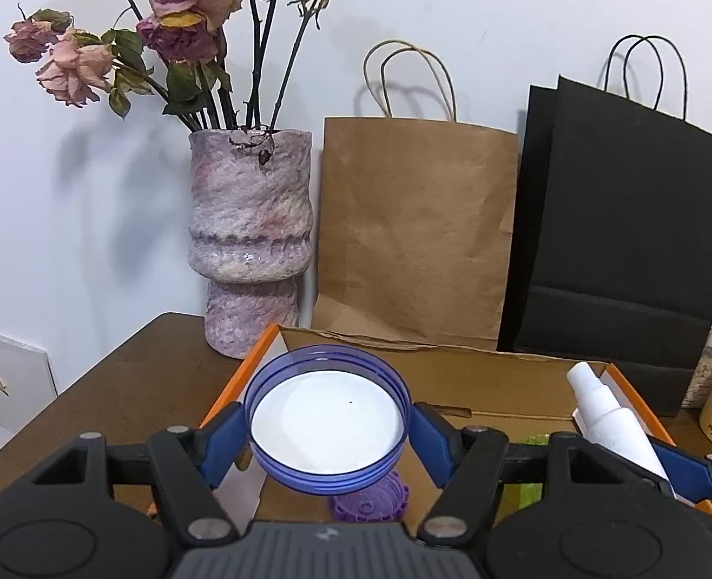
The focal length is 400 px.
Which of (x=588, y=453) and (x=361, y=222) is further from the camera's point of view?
(x=361, y=222)

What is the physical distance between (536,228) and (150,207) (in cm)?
47.8

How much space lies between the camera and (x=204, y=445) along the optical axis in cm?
9.9

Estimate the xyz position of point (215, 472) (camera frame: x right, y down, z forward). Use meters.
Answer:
(-0.039, 0.051, 0.099)

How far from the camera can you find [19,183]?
512 millimetres

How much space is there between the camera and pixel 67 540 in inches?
1.66

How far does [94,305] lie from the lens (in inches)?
22.30

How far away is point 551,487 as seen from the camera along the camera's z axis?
2.69 inches

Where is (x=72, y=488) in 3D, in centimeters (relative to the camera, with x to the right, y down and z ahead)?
(-5.4, 3.8, 5.6)

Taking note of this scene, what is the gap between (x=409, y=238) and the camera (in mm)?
400

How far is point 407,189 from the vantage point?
392 mm

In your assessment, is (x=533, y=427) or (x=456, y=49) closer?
(x=533, y=427)

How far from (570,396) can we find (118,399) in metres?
0.437

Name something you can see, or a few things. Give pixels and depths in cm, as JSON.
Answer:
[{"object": "black paper bag", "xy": [624, 232], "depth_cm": 32.3}, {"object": "brown table", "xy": [116, 400], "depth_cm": 32.2}, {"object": "brown paper bag", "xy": [416, 232], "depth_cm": 39.7}]

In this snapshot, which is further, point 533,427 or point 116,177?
point 116,177

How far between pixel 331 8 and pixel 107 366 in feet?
1.565

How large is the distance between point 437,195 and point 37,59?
491 millimetres

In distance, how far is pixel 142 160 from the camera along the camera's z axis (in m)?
0.477
